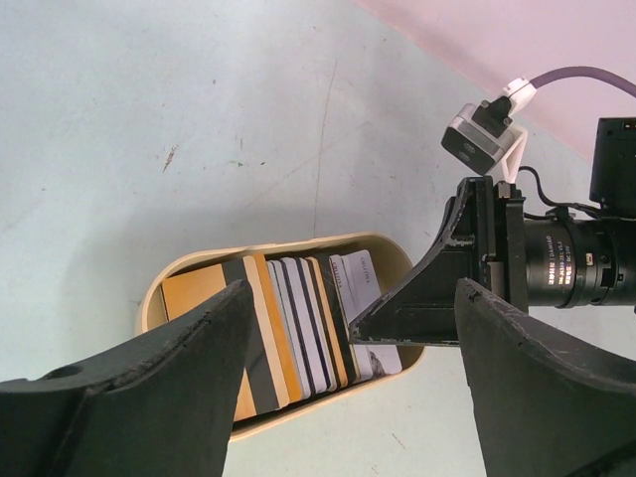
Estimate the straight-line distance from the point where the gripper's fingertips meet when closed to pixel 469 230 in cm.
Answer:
11.9

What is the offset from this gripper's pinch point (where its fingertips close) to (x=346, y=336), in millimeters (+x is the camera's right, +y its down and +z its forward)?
(6, 46, 129)

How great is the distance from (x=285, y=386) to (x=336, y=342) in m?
0.05

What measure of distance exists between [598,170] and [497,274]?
9.3 centimetres

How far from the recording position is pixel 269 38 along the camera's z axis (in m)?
0.38

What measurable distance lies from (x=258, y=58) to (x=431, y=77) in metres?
0.22

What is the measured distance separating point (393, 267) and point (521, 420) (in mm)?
238

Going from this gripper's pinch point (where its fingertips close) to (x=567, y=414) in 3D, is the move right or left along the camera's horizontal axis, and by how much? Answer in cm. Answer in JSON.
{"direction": "right", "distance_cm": 2.9}

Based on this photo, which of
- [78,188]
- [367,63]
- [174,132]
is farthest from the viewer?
[367,63]

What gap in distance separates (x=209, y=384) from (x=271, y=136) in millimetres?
269

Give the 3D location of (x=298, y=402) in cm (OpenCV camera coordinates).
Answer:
(-1.1, 9.7, 25.3)

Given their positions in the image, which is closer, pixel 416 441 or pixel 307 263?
pixel 307 263

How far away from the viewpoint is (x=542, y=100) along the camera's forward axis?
0.55 m

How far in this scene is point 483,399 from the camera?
0.370 ft

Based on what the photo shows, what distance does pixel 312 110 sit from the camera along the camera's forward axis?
0.38 metres

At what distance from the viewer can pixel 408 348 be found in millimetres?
299

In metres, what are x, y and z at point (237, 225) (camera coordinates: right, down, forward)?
(-0.056, -0.009, 0.308)

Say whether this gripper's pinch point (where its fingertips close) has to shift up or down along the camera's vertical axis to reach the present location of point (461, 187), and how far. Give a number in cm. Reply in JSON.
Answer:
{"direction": "up", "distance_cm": 4.9}

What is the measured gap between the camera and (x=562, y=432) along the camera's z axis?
68mm

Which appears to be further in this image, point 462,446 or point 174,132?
point 462,446

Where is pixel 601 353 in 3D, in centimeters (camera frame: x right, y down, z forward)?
(5.6, 2.3, 7.9)

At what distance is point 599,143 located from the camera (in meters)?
0.24

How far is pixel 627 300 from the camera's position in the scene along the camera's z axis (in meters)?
0.22

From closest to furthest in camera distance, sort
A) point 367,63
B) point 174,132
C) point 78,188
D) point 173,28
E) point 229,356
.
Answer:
point 229,356, point 78,188, point 174,132, point 173,28, point 367,63

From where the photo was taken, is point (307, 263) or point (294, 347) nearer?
point (294, 347)

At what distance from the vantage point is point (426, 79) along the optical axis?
482 mm

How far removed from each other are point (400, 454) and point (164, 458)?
27.0 cm
